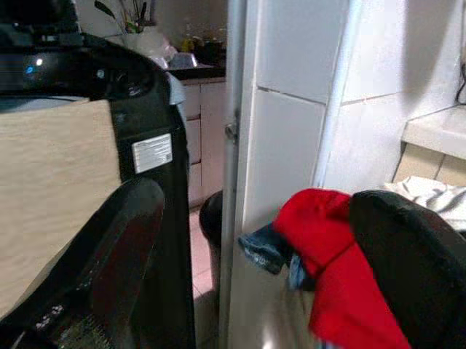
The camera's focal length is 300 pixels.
Q1. Would you say the white label near (151,151) is wider than 2.3 inches?
A1. no

Q2. the depth at the red garment near (328,254)? Answer in inches. Reply in plain English.
A2. Looks like 9.4 inches.

